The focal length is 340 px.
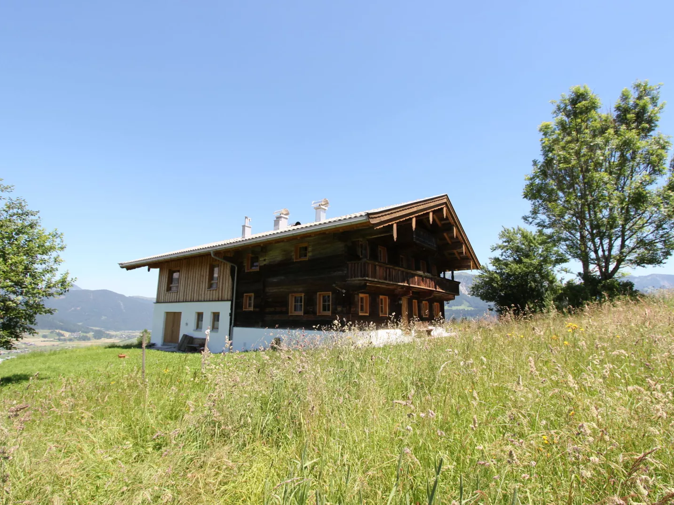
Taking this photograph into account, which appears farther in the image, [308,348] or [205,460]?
[308,348]

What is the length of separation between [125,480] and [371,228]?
13.2m

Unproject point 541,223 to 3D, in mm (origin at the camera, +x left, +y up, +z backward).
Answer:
(-14841, 2056, -25295)

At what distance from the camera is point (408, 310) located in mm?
20033

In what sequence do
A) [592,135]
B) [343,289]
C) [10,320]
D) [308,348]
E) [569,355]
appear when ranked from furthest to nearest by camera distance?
1. [592,135]
2. [343,289]
3. [10,320]
4. [308,348]
5. [569,355]

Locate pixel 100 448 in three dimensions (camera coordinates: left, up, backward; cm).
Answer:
(250, -207, -361)

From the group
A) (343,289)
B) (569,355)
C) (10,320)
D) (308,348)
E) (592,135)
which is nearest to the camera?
(569,355)

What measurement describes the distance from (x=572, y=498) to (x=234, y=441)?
9.59 feet

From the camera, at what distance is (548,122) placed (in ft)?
84.2

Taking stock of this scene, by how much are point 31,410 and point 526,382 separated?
568 centimetres

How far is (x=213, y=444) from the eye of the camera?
3.52 meters

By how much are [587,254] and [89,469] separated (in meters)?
28.3

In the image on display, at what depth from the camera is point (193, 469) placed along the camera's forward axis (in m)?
3.09

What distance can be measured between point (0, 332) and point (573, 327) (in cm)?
1459

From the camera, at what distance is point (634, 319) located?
648cm

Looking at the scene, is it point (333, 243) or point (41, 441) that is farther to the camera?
point (333, 243)

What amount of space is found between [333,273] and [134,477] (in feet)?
42.1

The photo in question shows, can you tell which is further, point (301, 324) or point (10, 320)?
point (301, 324)

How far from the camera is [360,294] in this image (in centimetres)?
1612

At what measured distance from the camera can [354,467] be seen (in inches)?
109

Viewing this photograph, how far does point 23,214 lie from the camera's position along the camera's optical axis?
1091cm

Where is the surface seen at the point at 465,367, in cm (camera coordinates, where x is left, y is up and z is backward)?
(-155, -140, -418)

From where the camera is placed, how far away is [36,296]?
10256 millimetres
